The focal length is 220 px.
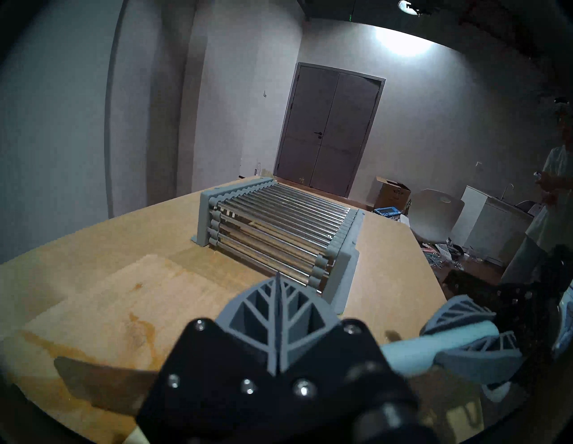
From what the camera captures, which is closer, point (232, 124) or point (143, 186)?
point (143, 186)

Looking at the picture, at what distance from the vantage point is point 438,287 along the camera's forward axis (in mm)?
395

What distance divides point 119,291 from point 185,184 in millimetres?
1916

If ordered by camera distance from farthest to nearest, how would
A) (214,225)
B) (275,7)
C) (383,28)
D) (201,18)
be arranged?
(383,28) → (275,7) → (201,18) → (214,225)

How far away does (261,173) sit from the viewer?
2274 millimetres

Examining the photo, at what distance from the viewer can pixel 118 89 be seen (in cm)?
118.3

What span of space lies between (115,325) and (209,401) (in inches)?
7.27

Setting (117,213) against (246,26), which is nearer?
(117,213)

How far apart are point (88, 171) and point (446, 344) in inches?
59.77

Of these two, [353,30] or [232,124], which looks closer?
[232,124]

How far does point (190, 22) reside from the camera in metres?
1.426

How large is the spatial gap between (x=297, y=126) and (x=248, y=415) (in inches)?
170.66

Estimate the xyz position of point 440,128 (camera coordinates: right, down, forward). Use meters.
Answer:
(2.636, -1.520, 3.235)

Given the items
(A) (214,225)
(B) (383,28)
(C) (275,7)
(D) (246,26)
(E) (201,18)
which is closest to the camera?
(A) (214,225)

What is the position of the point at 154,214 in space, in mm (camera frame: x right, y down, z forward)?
(-245, -12, 404)

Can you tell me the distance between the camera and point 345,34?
327.8 cm

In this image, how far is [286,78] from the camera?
3533 millimetres

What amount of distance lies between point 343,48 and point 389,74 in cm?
92.4

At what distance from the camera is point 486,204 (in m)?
2.675

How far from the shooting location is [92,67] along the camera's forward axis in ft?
2.711

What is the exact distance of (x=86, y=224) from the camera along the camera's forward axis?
1113 millimetres

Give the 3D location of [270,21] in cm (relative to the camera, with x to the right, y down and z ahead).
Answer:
(-14.4, -262.1, 249.2)

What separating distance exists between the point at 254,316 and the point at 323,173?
4.167 metres
